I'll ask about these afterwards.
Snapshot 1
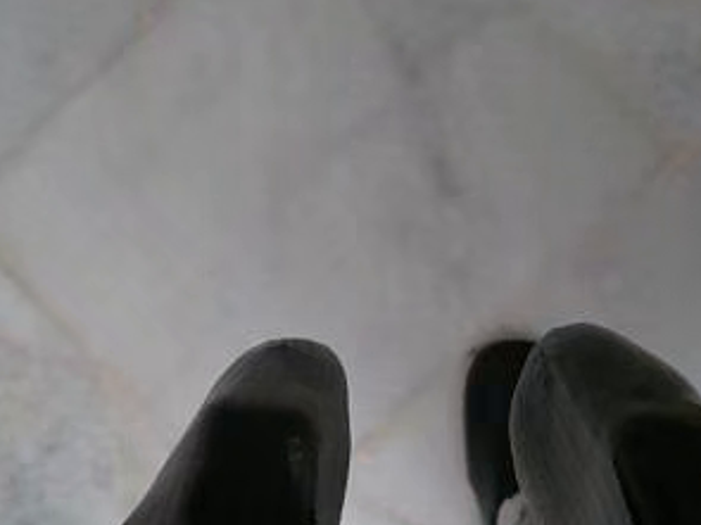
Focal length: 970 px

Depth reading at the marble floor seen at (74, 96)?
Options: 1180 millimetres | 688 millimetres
688 millimetres
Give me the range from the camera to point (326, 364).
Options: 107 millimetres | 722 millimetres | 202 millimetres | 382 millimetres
107 millimetres
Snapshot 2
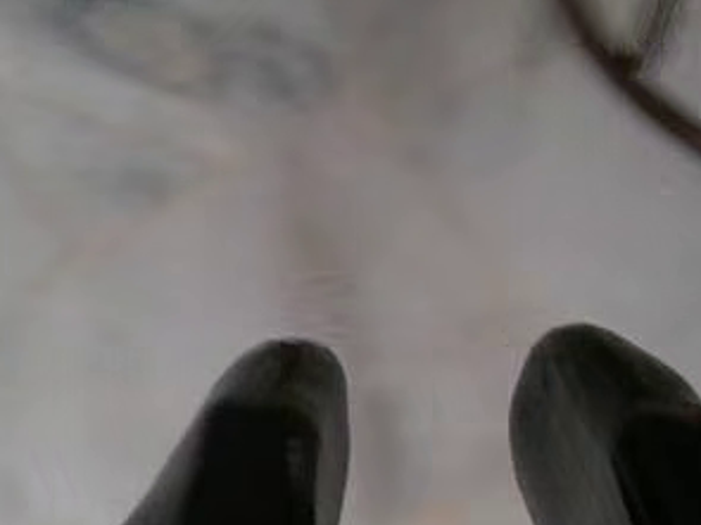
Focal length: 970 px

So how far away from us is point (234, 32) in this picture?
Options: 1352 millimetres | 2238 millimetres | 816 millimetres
816 millimetres
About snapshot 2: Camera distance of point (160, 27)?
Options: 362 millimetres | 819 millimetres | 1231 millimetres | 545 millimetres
819 millimetres
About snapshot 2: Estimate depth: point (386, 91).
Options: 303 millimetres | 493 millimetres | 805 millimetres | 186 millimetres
805 millimetres
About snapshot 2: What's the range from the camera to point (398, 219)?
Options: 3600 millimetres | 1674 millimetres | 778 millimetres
778 millimetres
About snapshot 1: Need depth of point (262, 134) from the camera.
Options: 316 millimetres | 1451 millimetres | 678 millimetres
678 millimetres
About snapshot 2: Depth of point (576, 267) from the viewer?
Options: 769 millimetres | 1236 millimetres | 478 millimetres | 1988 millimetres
769 millimetres
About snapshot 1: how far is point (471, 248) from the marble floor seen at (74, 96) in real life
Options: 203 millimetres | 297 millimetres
297 millimetres
